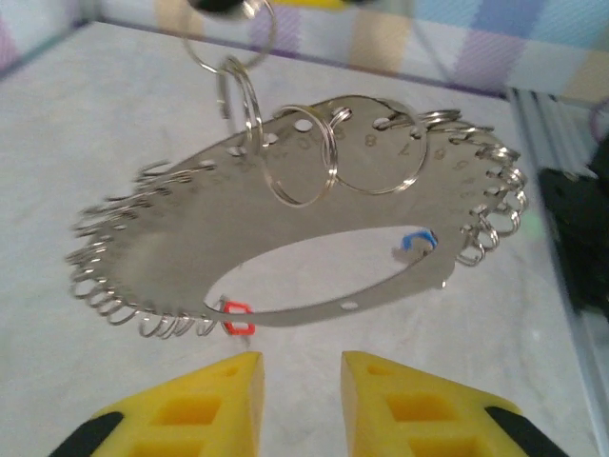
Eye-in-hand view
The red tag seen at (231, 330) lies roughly 220 mm from the fingertips.
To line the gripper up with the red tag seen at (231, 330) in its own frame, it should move 55 mm to the left and 133 mm down.
